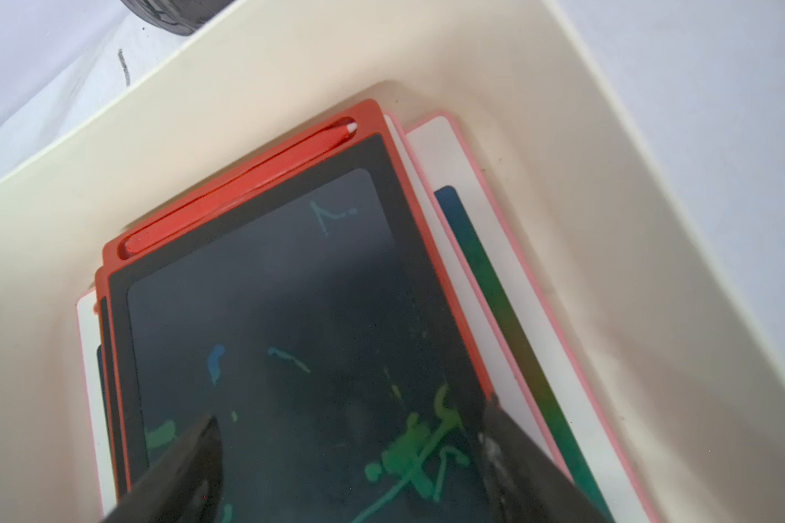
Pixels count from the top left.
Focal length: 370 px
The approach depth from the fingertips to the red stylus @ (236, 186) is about 9.0cm.
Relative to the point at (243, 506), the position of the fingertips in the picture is higher.
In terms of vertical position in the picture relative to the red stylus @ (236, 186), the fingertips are further down.
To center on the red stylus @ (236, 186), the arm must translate left.
